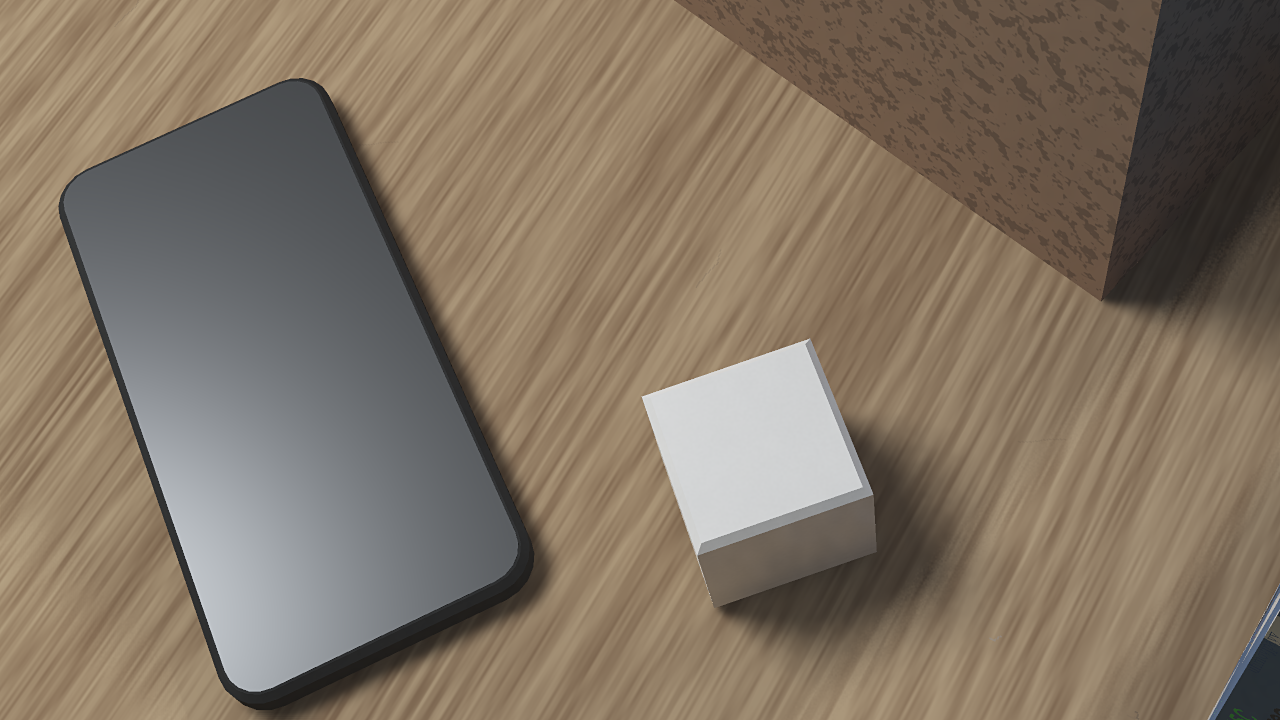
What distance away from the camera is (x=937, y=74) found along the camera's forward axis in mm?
355

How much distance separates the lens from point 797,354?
0.34 meters

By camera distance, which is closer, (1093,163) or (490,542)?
(1093,163)

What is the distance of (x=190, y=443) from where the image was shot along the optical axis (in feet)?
1.25

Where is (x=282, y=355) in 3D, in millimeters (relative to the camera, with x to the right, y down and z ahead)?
(-78, -1, 387)

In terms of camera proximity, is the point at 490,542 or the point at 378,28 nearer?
the point at 490,542

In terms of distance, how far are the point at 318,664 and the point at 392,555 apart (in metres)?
0.03

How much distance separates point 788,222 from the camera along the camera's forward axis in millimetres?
393

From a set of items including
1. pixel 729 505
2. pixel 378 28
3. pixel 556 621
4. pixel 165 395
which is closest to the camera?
pixel 729 505

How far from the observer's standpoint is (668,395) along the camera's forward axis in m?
0.34

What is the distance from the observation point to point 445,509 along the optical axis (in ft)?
1.20

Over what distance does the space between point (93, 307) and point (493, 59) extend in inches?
4.28

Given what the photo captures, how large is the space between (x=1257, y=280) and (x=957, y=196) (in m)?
0.07

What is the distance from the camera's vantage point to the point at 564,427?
37.9 centimetres

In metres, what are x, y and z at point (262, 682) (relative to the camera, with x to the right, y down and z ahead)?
(-0.075, 0.064, 0.355)

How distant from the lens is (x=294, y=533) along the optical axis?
368mm

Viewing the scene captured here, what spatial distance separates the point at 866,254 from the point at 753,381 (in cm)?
6.1
